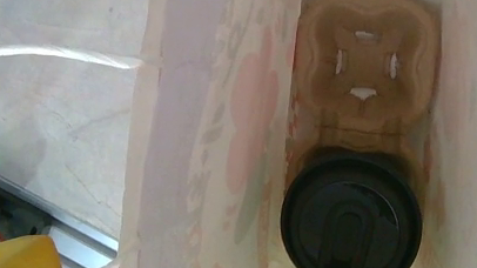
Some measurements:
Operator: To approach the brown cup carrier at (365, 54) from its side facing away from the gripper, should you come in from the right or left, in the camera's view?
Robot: Right
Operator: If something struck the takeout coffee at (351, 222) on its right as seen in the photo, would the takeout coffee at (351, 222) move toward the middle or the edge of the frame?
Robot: The middle
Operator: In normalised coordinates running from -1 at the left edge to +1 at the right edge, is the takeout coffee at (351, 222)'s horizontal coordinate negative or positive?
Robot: Positive
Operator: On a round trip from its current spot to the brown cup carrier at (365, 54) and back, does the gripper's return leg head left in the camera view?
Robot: Yes
